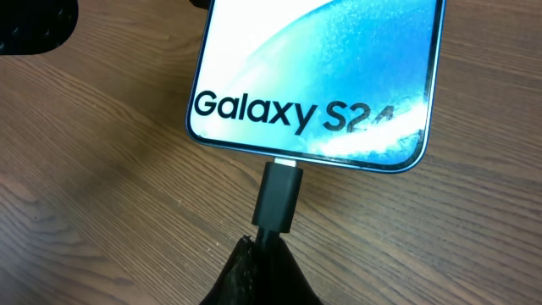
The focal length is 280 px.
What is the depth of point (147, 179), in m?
0.329
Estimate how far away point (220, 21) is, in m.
0.095
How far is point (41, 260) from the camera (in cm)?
32.1
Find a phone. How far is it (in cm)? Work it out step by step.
Pixel: (313, 88)
Endpoints: (199, 59), (434, 88)
Apparent size = √((434 − 199)² + (88 − 59)²) = 237 px
Actual size ≈ 7.4 cm
Distance from the camera = focal length × actual size ÷ apparent size = 280 × 7.4 ÷ 237 = 8.7 cm
